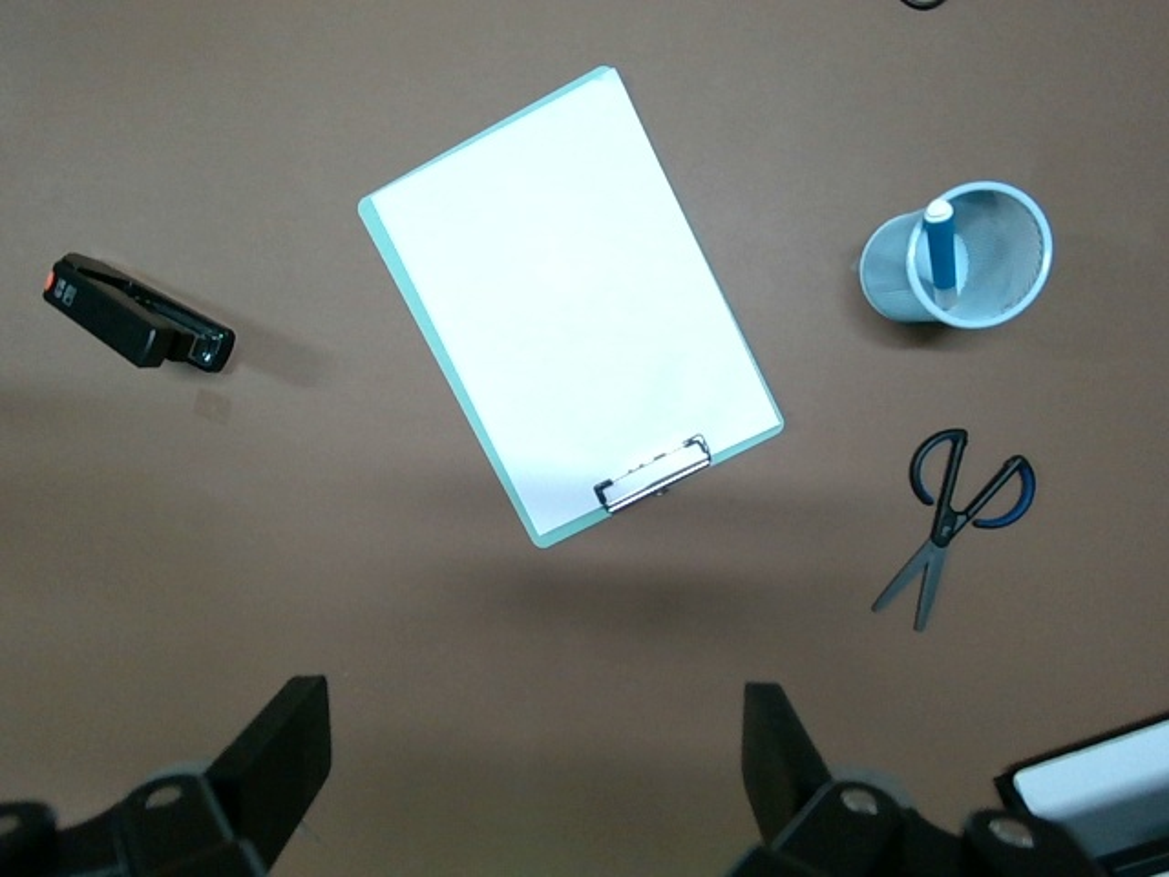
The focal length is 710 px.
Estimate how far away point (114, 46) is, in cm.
54.1
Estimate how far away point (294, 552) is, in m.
0.586
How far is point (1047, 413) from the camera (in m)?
0.543
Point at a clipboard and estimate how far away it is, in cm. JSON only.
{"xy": [550, 269], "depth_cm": 54.6}
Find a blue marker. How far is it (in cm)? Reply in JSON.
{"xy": [939, 214], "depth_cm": 42.0}
